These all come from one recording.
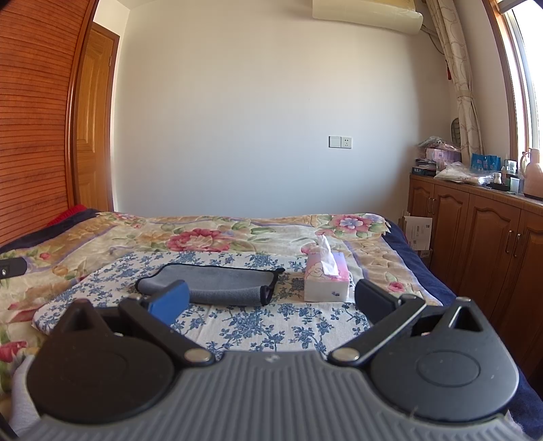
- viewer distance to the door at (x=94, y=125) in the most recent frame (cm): 154
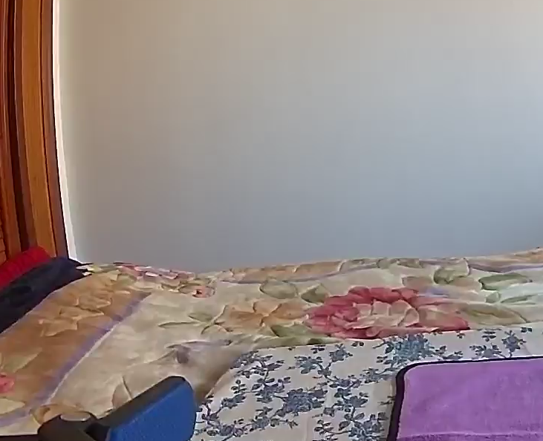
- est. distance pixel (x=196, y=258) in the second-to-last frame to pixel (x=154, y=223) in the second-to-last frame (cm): 51
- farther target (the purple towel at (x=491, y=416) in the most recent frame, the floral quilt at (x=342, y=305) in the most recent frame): floral quilt
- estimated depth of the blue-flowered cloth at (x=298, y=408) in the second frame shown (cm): 54
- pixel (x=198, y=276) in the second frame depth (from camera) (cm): 117
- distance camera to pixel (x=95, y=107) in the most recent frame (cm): 199
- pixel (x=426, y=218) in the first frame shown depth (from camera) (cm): 143
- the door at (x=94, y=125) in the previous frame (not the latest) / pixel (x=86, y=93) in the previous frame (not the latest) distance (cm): 29
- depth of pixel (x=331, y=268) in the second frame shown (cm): 111
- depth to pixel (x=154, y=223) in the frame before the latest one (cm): 108
